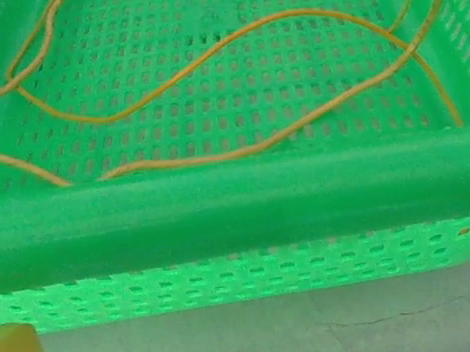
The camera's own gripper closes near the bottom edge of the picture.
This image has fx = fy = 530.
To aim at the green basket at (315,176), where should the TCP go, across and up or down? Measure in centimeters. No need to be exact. right 0, up 3
